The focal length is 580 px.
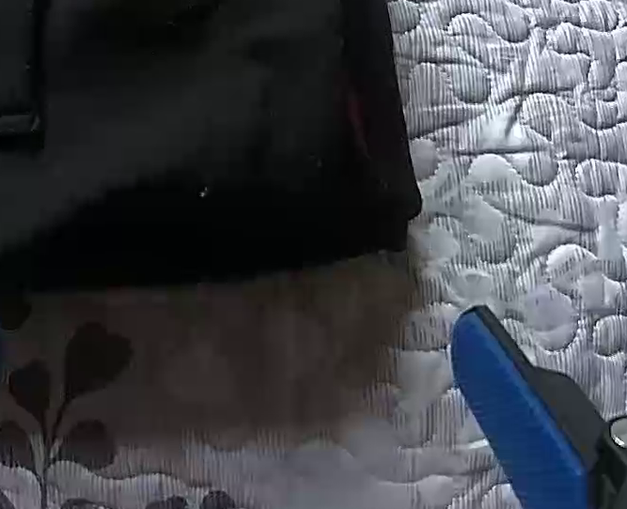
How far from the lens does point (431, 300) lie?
0.651 ft

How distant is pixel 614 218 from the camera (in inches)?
8.24

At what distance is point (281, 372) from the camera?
0.624 ft

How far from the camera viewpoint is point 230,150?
0.158m

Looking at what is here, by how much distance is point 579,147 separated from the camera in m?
0.214

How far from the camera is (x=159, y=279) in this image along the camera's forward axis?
0.604 ft

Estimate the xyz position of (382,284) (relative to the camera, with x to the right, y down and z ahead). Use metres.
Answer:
(0.023, 0.010, 0.198)

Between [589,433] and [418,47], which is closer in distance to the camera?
[589,433]

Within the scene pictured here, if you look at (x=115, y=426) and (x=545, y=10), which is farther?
(x=545, y=10)

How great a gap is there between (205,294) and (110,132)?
0.063m

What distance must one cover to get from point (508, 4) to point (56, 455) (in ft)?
0.835

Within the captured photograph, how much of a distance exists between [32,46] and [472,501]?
21.5 cm

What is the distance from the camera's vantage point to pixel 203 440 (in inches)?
7.27

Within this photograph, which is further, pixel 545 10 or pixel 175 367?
pixel 545 10

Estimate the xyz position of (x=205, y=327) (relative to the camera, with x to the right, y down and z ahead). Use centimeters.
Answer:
(-3.5, 2.5, 19.1)

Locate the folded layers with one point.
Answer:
(368,69)

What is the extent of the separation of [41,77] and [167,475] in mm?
137

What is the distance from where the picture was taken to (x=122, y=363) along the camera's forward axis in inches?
7.36
